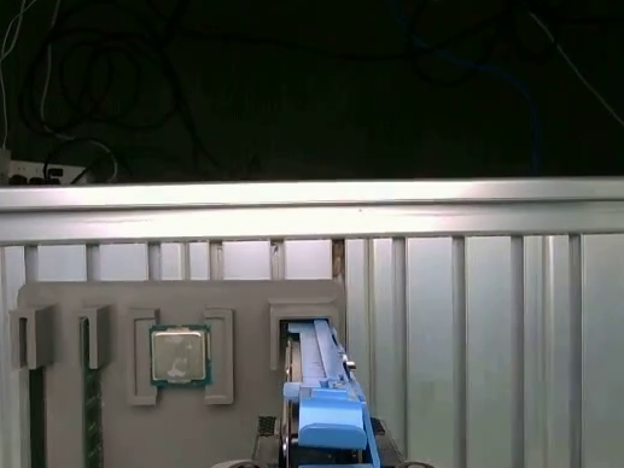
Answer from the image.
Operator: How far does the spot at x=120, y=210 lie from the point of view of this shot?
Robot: about 306 mm
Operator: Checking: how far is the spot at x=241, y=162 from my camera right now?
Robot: about 1139 mm
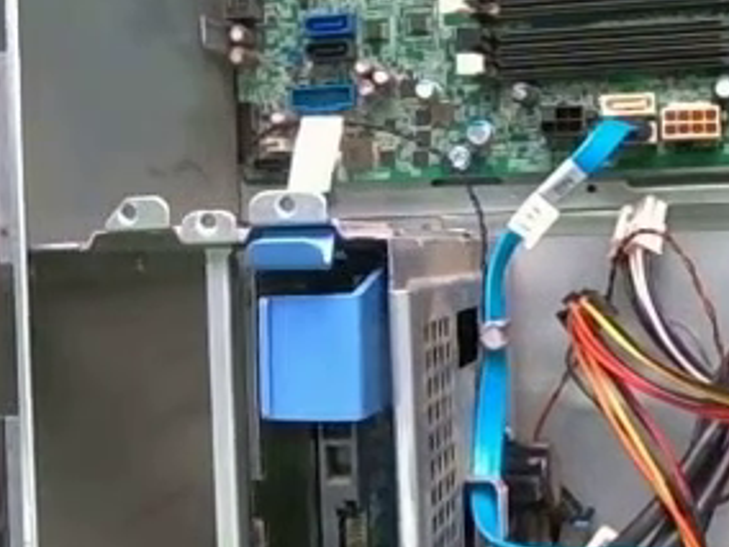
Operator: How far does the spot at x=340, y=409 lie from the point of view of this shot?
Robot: about 214 mm
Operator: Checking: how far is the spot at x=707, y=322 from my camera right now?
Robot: about 329 mm
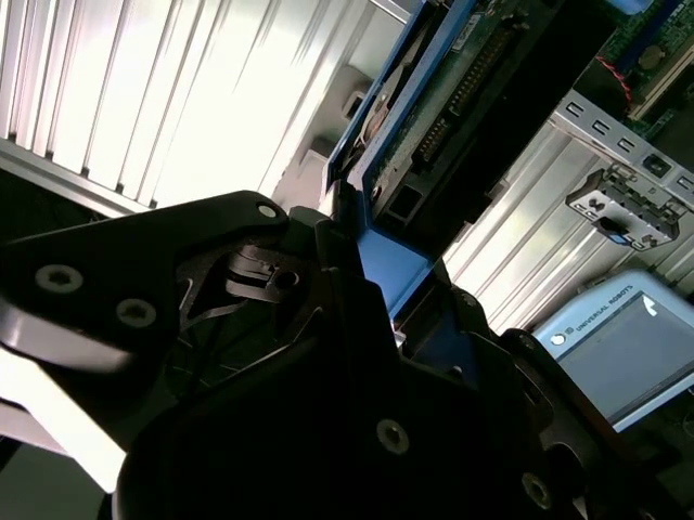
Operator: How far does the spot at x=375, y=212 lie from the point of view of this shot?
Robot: about 136 mm
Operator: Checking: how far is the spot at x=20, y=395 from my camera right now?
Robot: about 69 mm
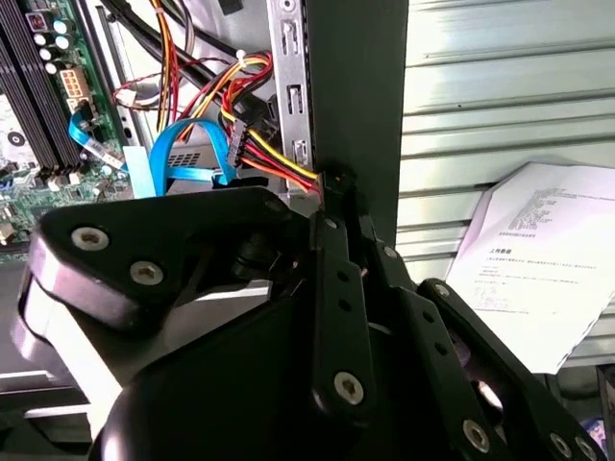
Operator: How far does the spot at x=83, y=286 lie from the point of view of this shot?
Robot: about 65 mm
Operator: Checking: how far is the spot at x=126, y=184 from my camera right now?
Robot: about 328 mm
